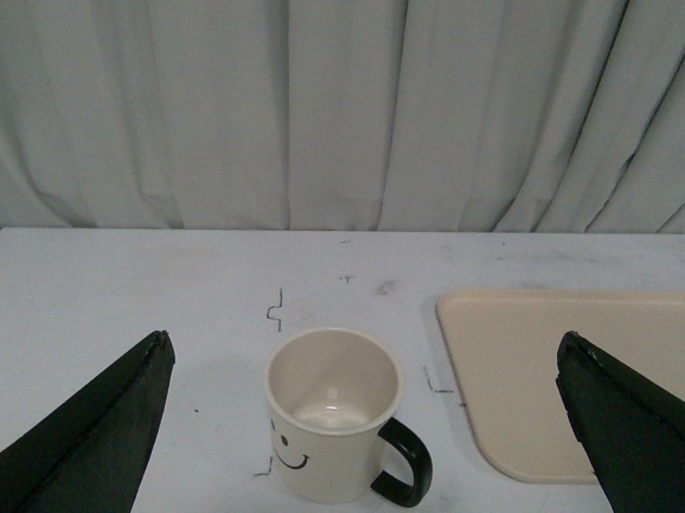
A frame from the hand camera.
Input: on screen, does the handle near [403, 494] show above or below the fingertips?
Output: In the picture, the handle near [403, 494] is below the fingertips.
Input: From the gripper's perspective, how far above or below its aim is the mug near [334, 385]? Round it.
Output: 23 centimeters down in the tool frame.
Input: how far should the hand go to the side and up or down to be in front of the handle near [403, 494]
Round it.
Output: 5 centimeters to the right and 23 centimeters down in the end effector's frame.
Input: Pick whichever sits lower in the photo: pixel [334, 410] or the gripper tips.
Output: Pixel [334, 410] is lower in the photo.
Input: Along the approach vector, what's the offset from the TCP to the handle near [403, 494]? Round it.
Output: Still 11 centimeters.
